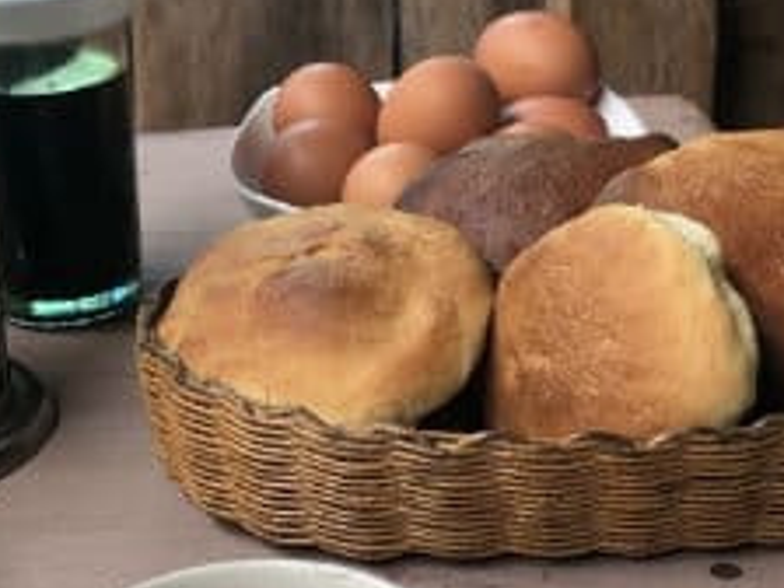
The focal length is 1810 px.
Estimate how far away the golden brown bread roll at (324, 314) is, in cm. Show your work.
Endpoints: (157, 321), (491, 319)
Physical span ≈ 11.2 cm
Span in pixels = √((491 − 157)² + (321 − 319)²) = 334 px
Depth = focal length × physical span ÷ span in pixels = 1810 × 11.2 ÷ 334 = 60.7 cm
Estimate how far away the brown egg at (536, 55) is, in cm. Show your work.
Endpoints: (472, 53), (596, 53)
Physical span ≈ 6.4 cm
Span in pixels = 596 − 472 = 124 px
Depth = focal length × physical span ÷ span in pixels = 1810 × 6.4 ÷ 124 = 93.4 cm
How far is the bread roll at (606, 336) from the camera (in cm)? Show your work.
Endpoints: (491, 331), (757, 331)
Physical span ≈ 8.5 cm
Span in pixels = 757 − 491 = 266 px
Depth = focal length × physical span ÷ span in pixels = 1810 × 8.5 ÷ 266 = 57.8 cm
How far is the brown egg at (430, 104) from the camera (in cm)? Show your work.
Endpoints: (379, 108), (499, 108)
Physical span ≈ 5.9 cm
Span in pixels = 499 − 379 = 120 px
Depth = focal length × physical span ÷ span in pixels = 1810 × 5.9 ÷ 120 = 89.0 cm
